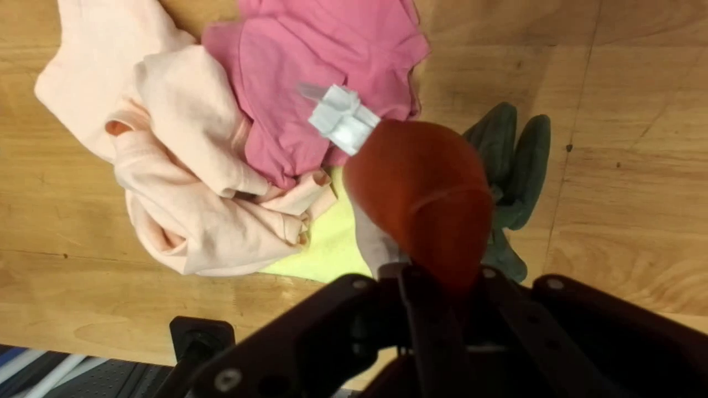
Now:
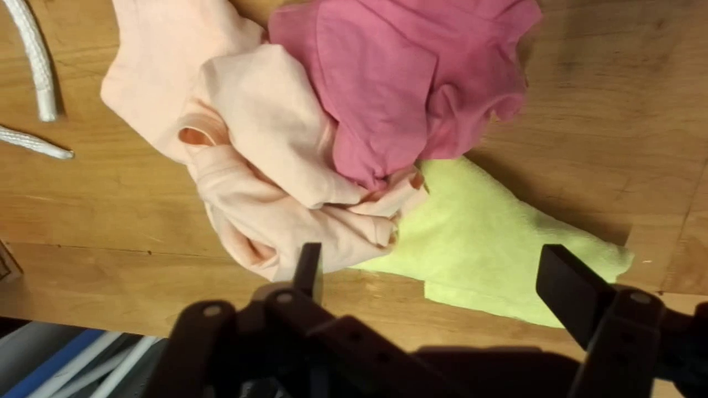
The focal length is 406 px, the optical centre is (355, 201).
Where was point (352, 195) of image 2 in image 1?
[259, 185]
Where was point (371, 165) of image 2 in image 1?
[281, 161]
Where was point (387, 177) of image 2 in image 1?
[297, 176]
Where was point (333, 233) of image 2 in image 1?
[242, 222]
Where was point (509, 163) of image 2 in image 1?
hidden
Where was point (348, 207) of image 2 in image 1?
[260, 202]
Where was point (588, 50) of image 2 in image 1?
[467, 82]
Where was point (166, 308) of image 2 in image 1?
[76, 318]
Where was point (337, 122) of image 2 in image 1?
[252, 121]
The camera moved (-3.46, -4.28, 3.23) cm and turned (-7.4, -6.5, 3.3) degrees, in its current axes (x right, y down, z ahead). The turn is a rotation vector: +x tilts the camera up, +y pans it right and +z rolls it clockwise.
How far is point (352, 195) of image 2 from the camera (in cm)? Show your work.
Same point in image 1: (259, 185)
Lens distortion: small
With the camera's turn undone = (259, 185) rotated by (7.4, 6.5, -3.3) degrees = (303, 137)
Shift in y = 137 − 195 = -58 px
Pixels from centre = 137 − 201 = -64 px
Depth = (focal length × move down − pixels from centre × move ahead) ÷ shift = (406 × (-4.28) − (-64) × 3.23) ÷ (-58) = (-1737.68 − (-206.72)) ÷ (-58) = -1530.96 ÷ (-58) = 26.4 cm
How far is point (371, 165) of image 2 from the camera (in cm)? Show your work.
Same point in image 1: (281, 161)
Lens distortion: small
With the camera's turn undone = (281, 161) rotated by (7.4, 6.5, -3.3) degrees = (323, 111)
Shift in y = 111 − 165 = -54 px
Pixels from centre = 111 − 201 = -90 px
Depth = (focal length × move down − pixels from centre × move ahead) ÷ shift = (406 × (-4.28) − (-90) × 3.23) ÷ (-54) = (-1737.68 − (-290.7)) ÷ (-54) = -1446.98 ÷ (-54) = 26.8 cm
